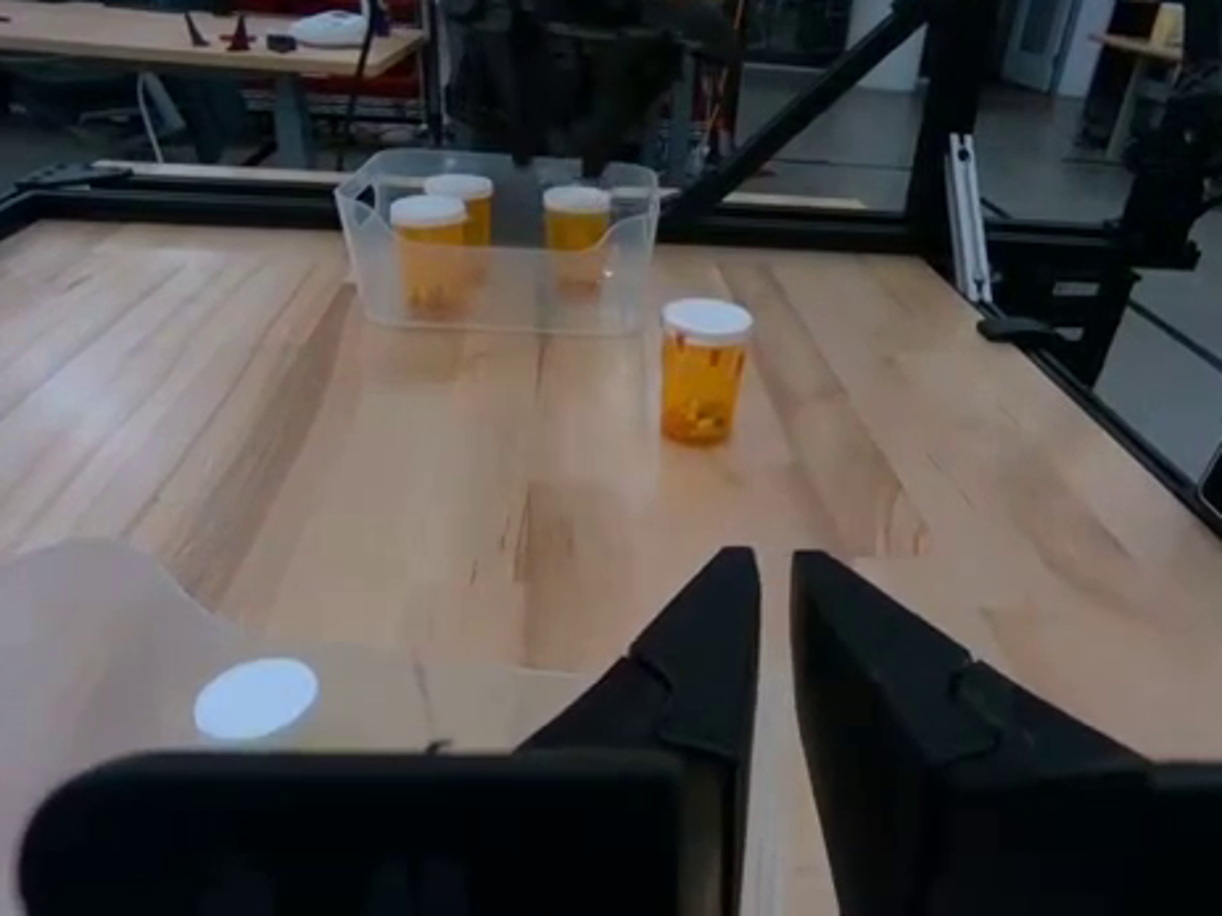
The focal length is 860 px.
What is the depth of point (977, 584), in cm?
37.7
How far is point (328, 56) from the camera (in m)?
1.838
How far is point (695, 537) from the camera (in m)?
0.389
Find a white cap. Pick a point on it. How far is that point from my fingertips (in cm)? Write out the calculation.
Where the fingertips would meet: pixel (788, 599), depth ~ 11.0 cm
White cap: pixel (711, 320), depth ~ 43.1 cm
Ahead = object depth - fingertip depth = 43.1 - 11.0 = 32.1 cm
Right of the fingertips ~ -0.9 cm
Down from the fingertips ~ -8.4 cm
Straight-line distance = sqrt(ahead**2 + right**2 + down**2) = sqrt(32.1**2 + (-0.9)**2 + (-8.4)**2) = 33.2 cm
